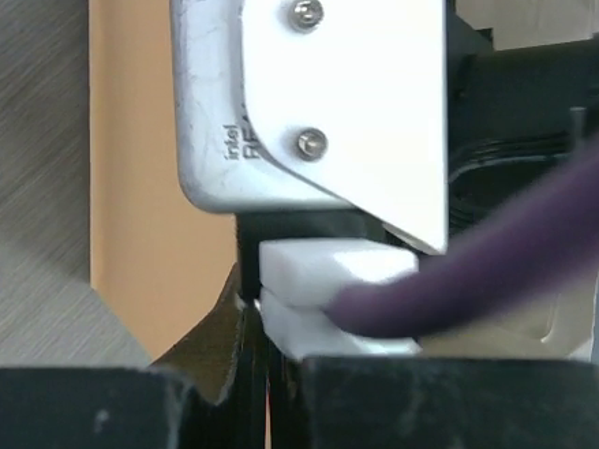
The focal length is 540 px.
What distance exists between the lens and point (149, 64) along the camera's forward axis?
0.761ft

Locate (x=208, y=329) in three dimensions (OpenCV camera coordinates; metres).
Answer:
(-0.016, 0.019, 0.095)

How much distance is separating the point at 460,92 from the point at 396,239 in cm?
7.6

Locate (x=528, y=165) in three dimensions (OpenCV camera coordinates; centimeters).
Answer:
(5.7, -1.5, 13.5)

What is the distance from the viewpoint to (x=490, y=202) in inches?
5.68

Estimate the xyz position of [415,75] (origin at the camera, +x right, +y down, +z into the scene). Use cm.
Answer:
(1.7, -2.2, 7.9)

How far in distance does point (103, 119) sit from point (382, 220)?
270 millimetres

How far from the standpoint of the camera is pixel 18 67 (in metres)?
0.32

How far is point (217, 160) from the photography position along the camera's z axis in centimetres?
7.8

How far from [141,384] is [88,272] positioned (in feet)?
1.17

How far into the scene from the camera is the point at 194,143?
0.256 feet

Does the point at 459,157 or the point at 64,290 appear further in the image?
the point at 64,290

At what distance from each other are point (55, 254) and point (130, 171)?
0.12m

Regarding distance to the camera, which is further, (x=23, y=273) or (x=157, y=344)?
(x=23, y=273)

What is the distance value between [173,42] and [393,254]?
0.04 metres

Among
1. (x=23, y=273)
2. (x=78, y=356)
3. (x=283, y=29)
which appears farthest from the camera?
(x=78, y=356)

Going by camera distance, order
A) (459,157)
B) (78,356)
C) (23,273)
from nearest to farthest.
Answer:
(459,157), (23,273), (78,356)

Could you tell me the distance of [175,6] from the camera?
7.7 cm

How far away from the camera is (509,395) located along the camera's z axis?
0.112ft

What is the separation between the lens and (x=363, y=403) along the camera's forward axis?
0.03 metres

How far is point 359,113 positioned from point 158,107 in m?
0.17

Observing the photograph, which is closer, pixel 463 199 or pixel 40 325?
pixel 463 199

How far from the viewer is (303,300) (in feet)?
0.26
